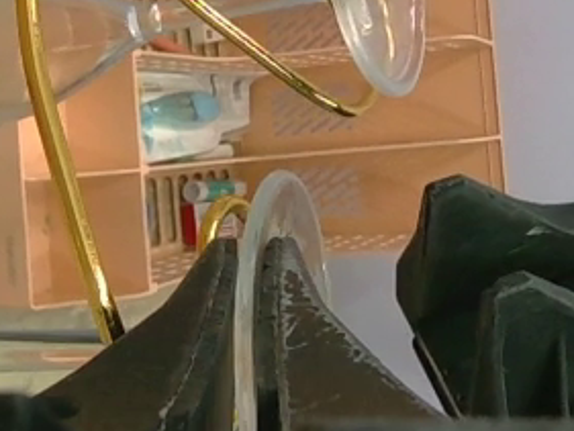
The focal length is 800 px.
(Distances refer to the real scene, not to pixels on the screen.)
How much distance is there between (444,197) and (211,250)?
114 millimetres

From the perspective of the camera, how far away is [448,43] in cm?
66.2

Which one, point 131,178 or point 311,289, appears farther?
point 131,178

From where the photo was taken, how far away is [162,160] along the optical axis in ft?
2.120

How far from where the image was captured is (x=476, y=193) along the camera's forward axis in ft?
0.786

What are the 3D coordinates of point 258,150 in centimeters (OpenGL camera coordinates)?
(-2.7, 6.2, -74.2)

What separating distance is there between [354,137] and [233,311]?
607mm

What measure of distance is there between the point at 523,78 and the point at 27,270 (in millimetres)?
494

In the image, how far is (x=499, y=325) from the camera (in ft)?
0.712

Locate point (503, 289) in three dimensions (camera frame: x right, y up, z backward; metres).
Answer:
(0.057, -0.019, -0.211)

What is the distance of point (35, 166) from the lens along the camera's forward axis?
1.699 feet

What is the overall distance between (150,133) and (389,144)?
0.213 metres

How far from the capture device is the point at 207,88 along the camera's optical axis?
0.682 metres

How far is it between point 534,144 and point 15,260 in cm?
49.7

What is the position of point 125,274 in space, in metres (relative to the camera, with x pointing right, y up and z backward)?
(-0.108, -0.039, -0.544)

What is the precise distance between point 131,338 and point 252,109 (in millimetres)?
652

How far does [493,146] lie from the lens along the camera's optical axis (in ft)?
2.211

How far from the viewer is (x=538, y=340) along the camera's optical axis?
228 millimetres

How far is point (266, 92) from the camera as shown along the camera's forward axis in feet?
2.405
